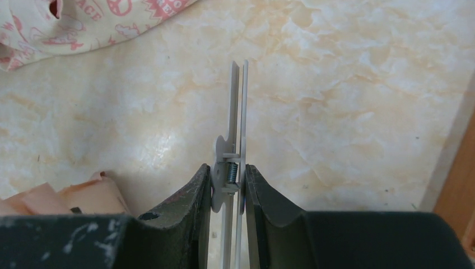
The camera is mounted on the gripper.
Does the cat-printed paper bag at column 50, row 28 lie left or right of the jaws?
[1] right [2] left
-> 2
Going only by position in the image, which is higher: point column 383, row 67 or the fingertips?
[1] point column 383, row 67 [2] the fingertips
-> 1
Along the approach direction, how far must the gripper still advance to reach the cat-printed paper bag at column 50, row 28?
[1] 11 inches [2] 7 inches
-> 2
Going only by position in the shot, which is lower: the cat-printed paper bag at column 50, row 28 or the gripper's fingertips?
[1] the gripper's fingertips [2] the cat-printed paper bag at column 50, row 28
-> 1
